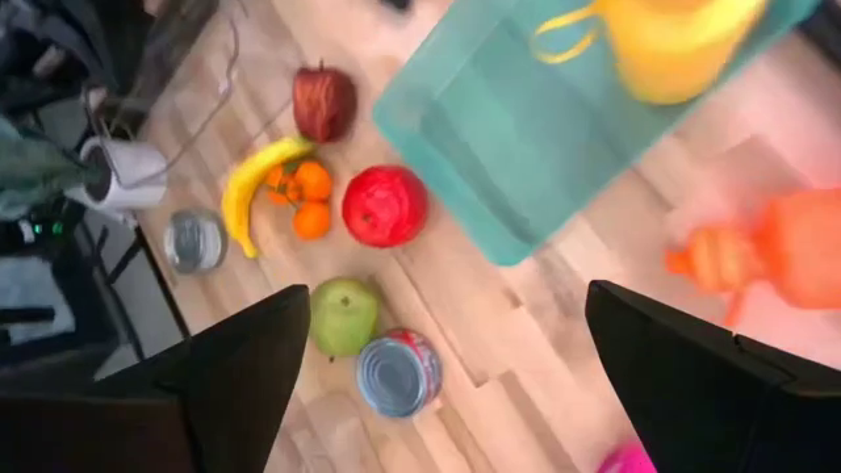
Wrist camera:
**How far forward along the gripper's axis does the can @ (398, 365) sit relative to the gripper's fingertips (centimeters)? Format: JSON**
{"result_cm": 25.4}

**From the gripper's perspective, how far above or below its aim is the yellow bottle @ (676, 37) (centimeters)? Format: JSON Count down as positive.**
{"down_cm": -7.4}

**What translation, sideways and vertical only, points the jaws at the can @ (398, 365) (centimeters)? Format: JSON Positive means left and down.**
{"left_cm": 3.0, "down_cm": 21.1}

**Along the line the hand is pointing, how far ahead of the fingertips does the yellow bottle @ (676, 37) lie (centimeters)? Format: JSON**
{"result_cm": 12.6}

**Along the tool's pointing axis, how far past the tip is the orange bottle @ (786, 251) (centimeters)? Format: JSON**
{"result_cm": 13.8}

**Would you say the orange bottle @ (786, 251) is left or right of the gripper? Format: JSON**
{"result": "right"}

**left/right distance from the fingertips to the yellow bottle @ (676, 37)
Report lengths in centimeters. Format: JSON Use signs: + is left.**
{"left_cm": -11.2}

